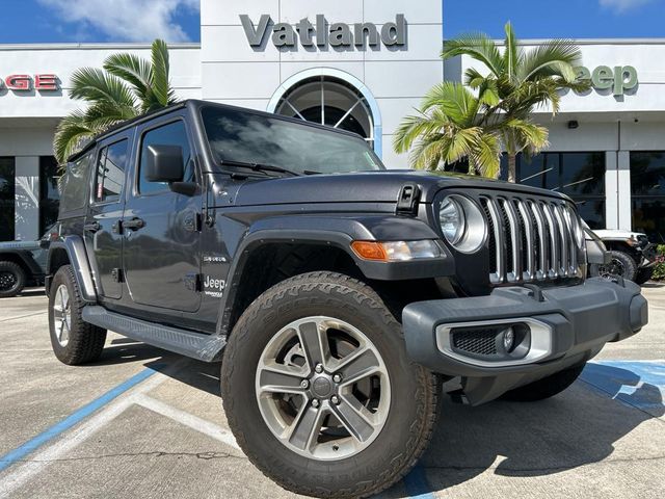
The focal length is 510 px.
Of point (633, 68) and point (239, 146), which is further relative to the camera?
point (633, 68)

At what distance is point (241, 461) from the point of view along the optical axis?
2.70 m

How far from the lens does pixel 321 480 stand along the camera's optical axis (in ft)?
7.08

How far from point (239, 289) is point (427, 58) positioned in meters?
13.1

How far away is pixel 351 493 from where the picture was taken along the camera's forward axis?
6.95ft

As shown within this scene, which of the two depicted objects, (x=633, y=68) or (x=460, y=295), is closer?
(x=460, y=295)

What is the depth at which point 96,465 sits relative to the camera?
2.65 metres

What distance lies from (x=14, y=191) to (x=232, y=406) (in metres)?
18.9

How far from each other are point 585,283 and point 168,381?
324 centimetres

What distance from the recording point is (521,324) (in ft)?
6.74

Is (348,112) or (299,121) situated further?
(348,112)

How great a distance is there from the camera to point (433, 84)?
1416 cm

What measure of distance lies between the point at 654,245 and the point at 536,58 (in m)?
6.17

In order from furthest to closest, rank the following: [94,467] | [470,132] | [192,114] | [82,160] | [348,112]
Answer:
[348,112] > [470,132] > [82,160] > [192,114] > [94,467]

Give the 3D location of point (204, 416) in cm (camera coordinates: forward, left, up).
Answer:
(339, 85, -110)

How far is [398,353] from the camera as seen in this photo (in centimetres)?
206

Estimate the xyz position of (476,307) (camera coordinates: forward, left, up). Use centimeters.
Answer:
(203, -57, -23)

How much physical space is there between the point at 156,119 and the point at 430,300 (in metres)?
2.59

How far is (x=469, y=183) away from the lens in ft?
7.91

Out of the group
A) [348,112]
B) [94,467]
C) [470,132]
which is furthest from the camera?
[348,112]

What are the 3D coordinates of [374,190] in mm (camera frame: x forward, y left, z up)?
(2279, -187, 261)

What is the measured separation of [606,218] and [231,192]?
1782cm

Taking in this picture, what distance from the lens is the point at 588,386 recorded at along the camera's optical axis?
13.5 ft
